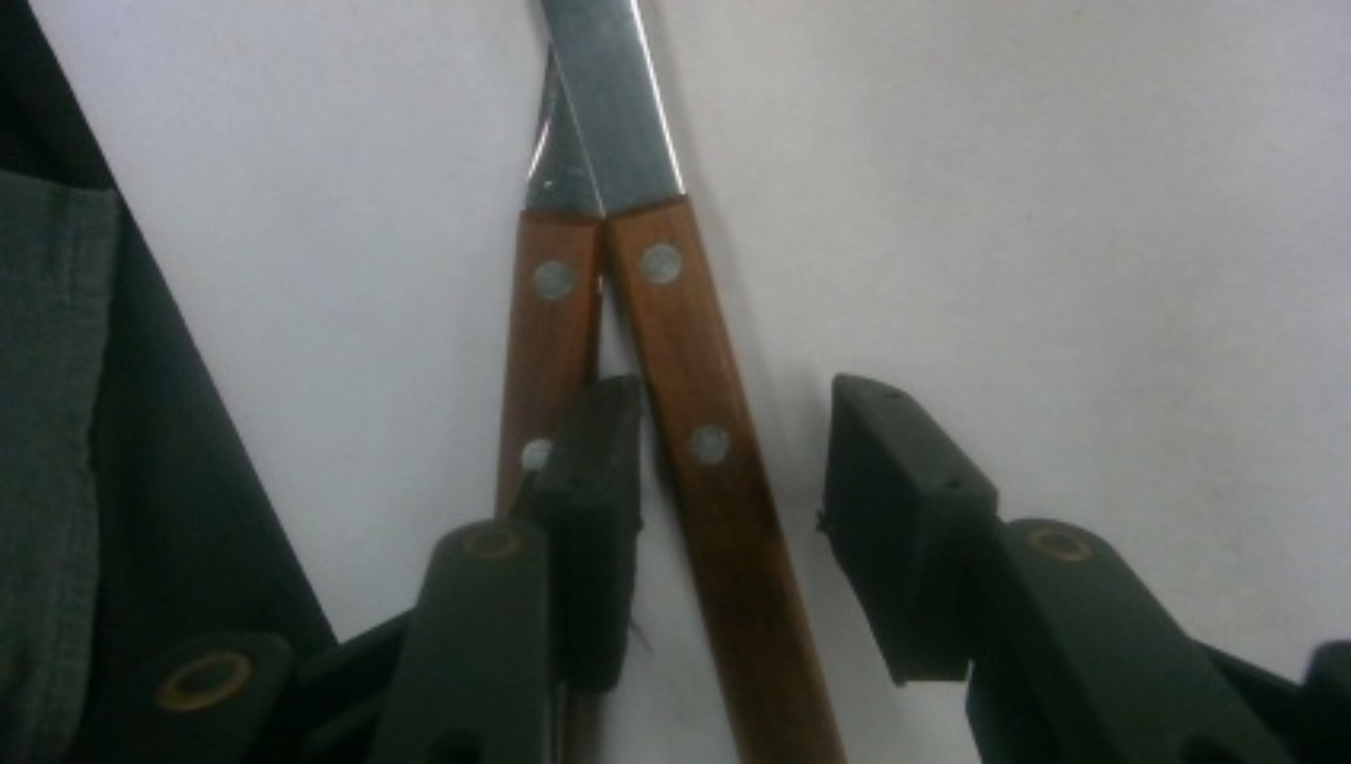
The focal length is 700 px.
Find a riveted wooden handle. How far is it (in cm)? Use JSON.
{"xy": [775, 698], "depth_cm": 10.9}
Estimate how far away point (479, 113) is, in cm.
11.2
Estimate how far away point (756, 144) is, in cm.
11.2
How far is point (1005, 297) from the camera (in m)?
0.114
